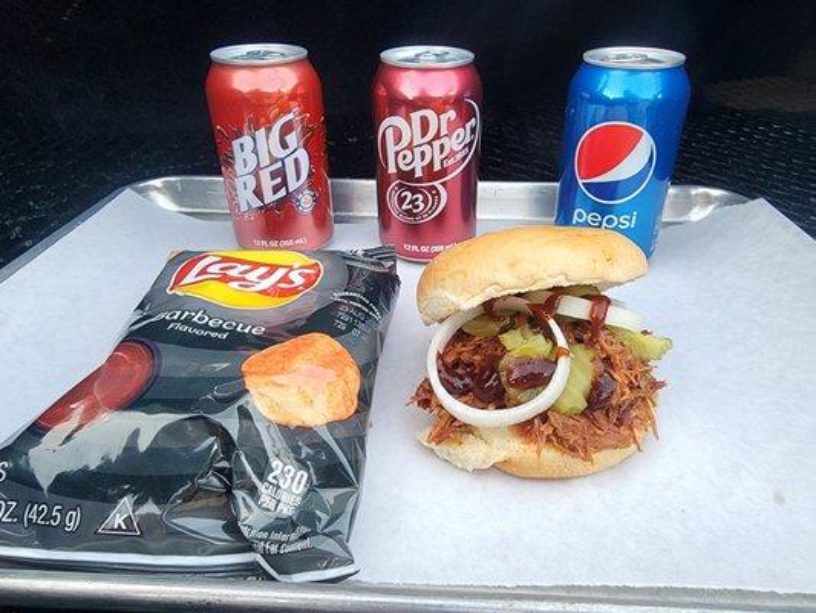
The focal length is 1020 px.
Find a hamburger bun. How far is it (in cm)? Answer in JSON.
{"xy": [524, 265], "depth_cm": 48.1}
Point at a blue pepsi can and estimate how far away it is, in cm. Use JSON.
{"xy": [622, 140], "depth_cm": 58.8}
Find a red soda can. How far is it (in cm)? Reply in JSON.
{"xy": [426, 147], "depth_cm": 60.2}
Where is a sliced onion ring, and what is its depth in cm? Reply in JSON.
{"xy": [495, 414], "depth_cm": 47.2}
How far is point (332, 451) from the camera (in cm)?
45.5
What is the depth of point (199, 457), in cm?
44.1
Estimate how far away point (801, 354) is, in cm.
54.0
